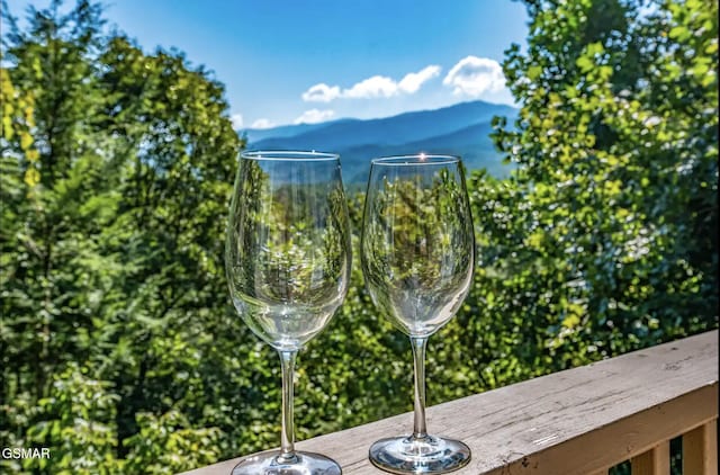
**Check the length of the wine glass stem near (x=287, y=408).**
7.5 cm

**Give your best guess for how wide the wine glass near (x=417, y=280) is.**
7.3 cm

**From where this photo was taken, how far away is the wine glass near (x=417, y=280)?**
70.0 cm

